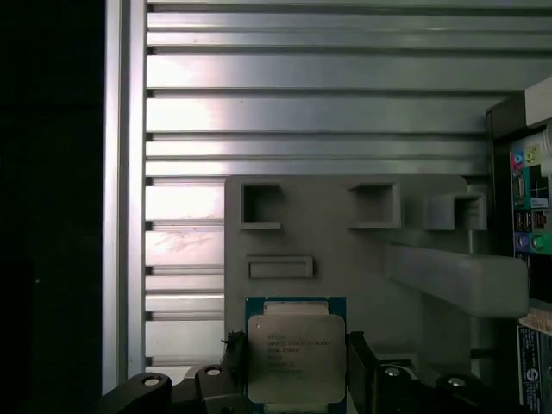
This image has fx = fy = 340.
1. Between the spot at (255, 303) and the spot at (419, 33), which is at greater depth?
The spot at (419, 33) is the more distant one.
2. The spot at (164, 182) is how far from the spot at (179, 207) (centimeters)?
I'd say 2.7 centimeters.
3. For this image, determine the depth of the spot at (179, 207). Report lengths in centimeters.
About 30.5 centimeters.
